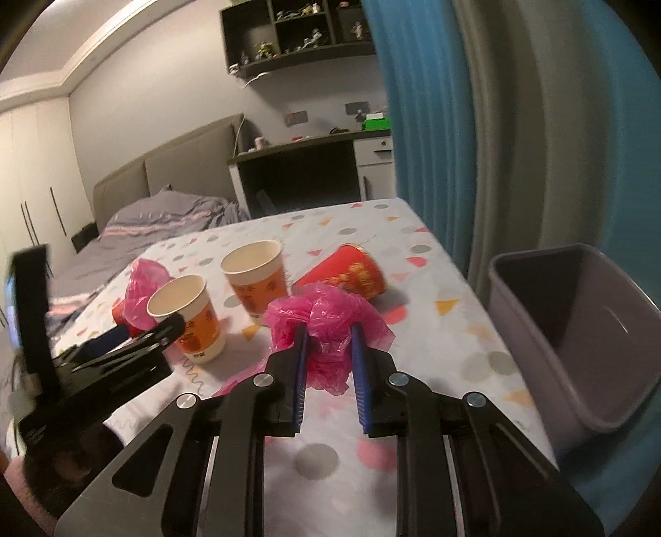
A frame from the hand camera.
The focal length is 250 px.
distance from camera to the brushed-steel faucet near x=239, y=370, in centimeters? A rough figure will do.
Not in the image.
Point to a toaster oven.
Not in the image.
How far away from the viewer does the table near x=450, y=330 sit, in centimeters? A rough figure will do.
23
What distance separates the spot at x=164, y=207 from the camera, in centimeters? A rough figure will do.
148
Estimate the distance between the camera and the spot at x=352, y=210. Give it in centimeters. A rough figure will do.
58
